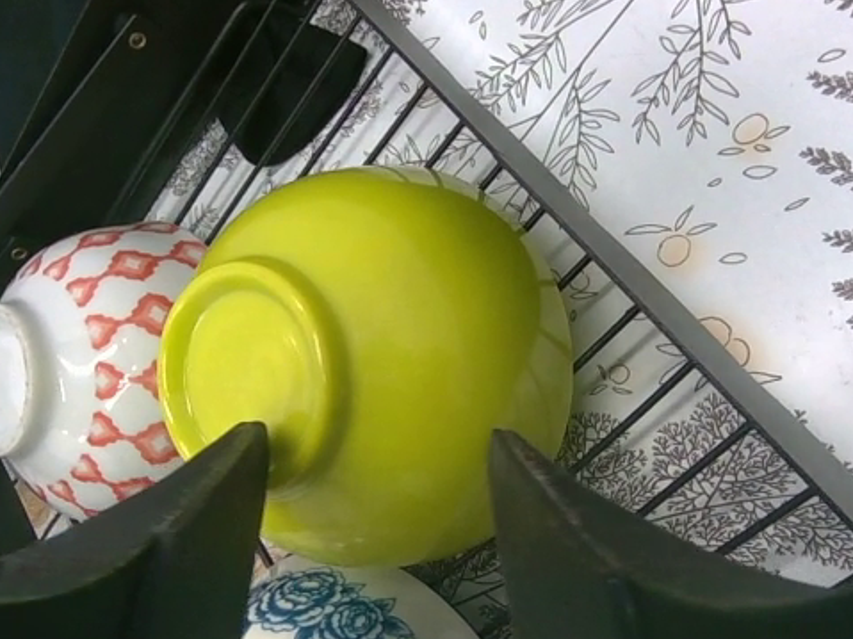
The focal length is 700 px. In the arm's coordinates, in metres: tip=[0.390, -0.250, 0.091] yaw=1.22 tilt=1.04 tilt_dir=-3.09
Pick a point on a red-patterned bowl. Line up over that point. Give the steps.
Red-patterned bowl: at (59, 401)
Going straight down, the gripper lands at: (376, 443)
Offset right in the picture ≈ -0.116 m
Offset up in the picture ≈ 0.008 m
Picture right, in the arm's axes = (cos(yaw), sin(yaw)) = (cos(1.22), sin(1.22)) = (0.344, 0.939)
Picture up, in the arm's axes = (-sin(yaw), cos(yaw)) = (-0.939, 0.344)
Move = offset right · picture right + offset up · picture up = -0.116 · (0.344, 0.939) + 0.008 · (-0.939, 0.344) = (-0.047, -0.106) m
Goal = tip + move = (0.390, -0.250) + (-0.047, -0.106) = (0.343, -0.356) m
Length of the move = √((-0.047)² + (-0.106)²) = 0.116 m
Lined up before the move (within 0.02 m)? 0.116 ≥ 0.02, so no
